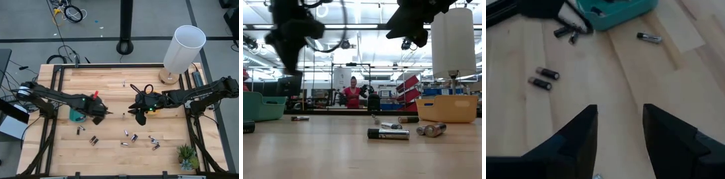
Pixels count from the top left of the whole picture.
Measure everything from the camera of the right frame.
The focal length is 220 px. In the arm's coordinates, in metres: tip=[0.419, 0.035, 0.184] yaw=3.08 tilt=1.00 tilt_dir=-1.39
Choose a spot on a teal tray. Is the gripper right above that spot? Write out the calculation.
Teal tray: at (634, 8)
Where the gripper would land: (661, 175)
Offset right in the picture ≈ -0.001 m
Offset up in the picture ≈ 0.270 m
Picture right, in the arm's axes = (cos(yaw), sin(yaw)) = (cos(3.08), sin(3.08)) = (-0.998, 0.062)
Picture up, in the arm's axes = (-sin(yaw), cos(yaw)) = (-0.062, -0.998)
Move = offset right × picture right + offset up × picture up = -0.001 × (-0.998, 0.062) + 0.270 × (-0.062, -0.998) = (-0.016, -0.270) m
Goal = tip + move = (0.419, 0.035) + (-0.016, -0.270) = (0.403, -0.235) m
Length of the move = √((-0.016)² + (-0.270)²) = 0.270 m
Lined up (within 0.02 m)? 0.270 ≥ 0.02, so no
